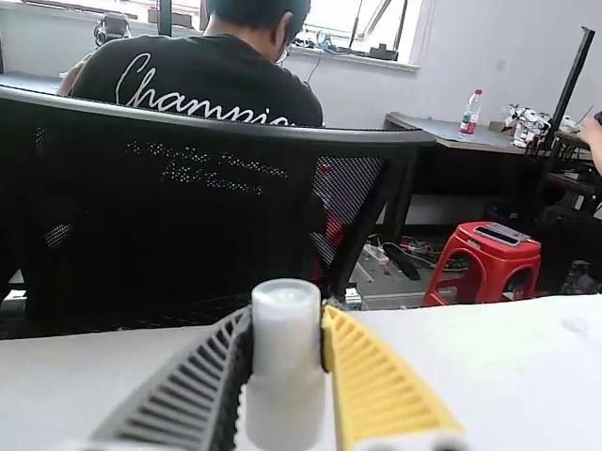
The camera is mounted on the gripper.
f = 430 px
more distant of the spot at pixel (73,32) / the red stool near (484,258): The spot at pixel (73,32)
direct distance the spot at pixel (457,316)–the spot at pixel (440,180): 5.4 feet
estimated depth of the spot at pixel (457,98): 7.0 feet
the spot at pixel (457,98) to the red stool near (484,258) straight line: 3.6 feet
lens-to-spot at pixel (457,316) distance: 1.4 feet
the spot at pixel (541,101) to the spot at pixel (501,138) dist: 2.1 feet
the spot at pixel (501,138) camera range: 6.1 feet
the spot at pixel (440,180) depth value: 6.5 feet
